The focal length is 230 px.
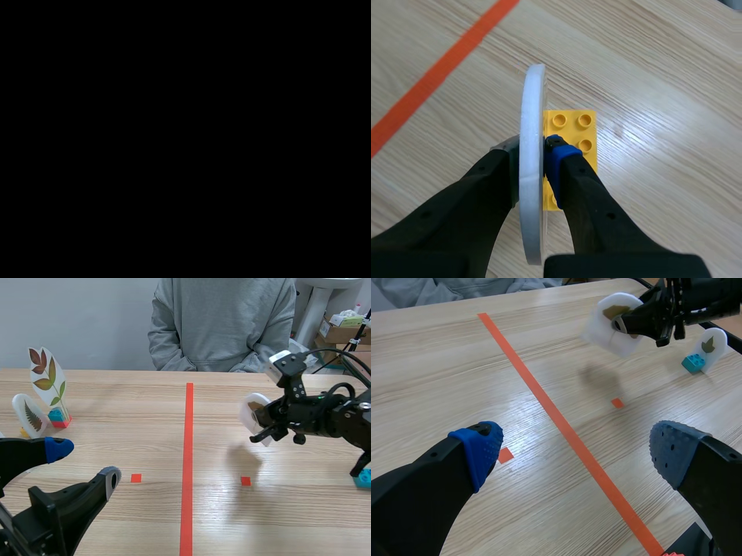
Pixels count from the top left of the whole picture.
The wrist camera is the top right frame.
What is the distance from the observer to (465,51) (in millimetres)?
242

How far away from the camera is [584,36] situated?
263mm

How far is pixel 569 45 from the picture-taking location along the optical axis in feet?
0.846

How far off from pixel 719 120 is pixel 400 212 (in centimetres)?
33.4

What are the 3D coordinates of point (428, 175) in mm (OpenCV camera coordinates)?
(-120, 35, 205)

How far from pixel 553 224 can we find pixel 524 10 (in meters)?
0.239

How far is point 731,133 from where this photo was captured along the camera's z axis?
249 millimetres

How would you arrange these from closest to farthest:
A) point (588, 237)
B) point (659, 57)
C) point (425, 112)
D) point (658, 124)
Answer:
point (588, 237) < point (425, 112) < point (658, 124) < point (659, 57)

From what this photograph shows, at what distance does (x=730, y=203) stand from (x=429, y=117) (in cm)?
31.4

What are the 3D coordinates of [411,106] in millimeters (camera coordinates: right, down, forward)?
(-146, -31, 220)

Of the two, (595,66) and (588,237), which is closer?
(588,237)

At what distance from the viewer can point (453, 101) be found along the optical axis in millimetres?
226

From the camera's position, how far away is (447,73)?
0.766ft

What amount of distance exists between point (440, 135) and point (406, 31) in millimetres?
126

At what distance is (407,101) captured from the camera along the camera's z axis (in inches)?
8.71

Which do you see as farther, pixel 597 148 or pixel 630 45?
pixel 630 45

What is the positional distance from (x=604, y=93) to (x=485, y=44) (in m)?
0.142

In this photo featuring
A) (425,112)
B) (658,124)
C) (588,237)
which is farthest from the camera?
(658,124)

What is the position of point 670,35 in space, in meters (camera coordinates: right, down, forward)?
(0.137, -0.126, 0.276)

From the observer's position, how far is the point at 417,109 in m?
0.220

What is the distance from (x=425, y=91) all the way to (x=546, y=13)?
161mm

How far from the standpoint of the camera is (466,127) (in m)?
0.221

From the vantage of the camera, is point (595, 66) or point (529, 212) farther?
point (595, 66)
